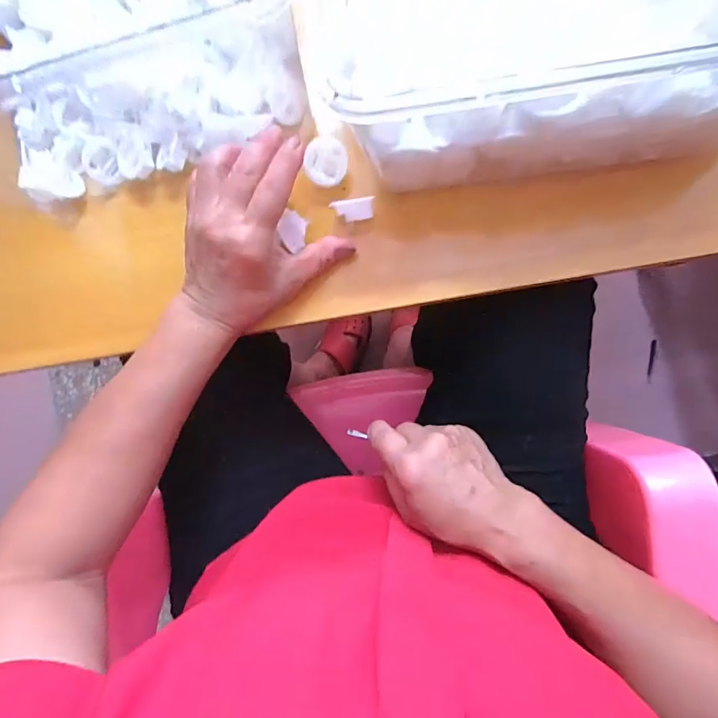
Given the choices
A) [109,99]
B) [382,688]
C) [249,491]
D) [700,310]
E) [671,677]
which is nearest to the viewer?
[382,688]

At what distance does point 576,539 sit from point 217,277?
29.6cm

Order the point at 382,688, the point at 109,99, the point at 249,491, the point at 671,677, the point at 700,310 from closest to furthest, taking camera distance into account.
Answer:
the point at 382,688 < the point at 671,677 < the point at 109,99 < the point at 249,491 < the point at 700,310

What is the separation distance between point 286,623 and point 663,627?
0.22 meters

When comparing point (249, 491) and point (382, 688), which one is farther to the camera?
point (249, 491)

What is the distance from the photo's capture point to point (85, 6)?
0.33 meters

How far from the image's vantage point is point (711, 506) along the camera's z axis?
0.980ft

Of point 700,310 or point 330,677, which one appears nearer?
point 330,677

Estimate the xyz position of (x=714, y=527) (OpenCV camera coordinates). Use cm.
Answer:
(24.1, 11.4, 29.8)

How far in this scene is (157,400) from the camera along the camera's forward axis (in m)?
0.30

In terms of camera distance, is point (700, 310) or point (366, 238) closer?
point (366, 238)

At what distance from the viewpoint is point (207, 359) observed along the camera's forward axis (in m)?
0.31

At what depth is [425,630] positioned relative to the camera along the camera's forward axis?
22.4 centimetres

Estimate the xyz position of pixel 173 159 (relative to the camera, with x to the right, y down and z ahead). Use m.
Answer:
(-0.145, -0.156, 0.344)

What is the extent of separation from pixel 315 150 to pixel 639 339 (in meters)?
0.71

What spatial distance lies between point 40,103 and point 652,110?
0.44 meters

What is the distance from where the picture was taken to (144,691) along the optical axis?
0.20m

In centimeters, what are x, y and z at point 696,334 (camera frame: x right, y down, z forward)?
(58.8, -4.2, 76.7)

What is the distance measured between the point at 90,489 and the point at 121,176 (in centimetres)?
24.7

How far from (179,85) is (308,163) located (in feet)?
0.37

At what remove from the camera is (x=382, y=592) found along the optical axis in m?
0.24

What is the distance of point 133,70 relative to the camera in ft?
1.05

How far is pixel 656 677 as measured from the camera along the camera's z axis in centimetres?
24.4
